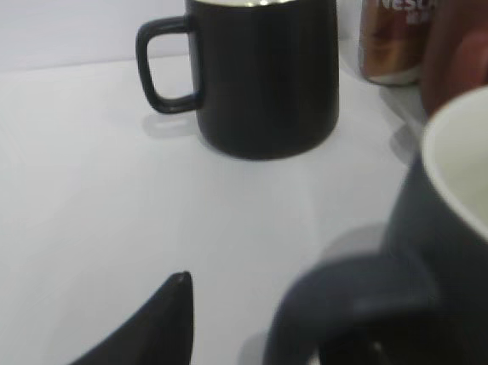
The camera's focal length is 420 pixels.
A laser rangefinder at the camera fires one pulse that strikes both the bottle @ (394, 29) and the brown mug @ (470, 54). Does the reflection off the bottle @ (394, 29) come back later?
yes
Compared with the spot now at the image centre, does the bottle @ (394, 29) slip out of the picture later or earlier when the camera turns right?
later
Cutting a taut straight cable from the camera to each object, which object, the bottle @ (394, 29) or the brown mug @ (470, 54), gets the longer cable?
the bottle
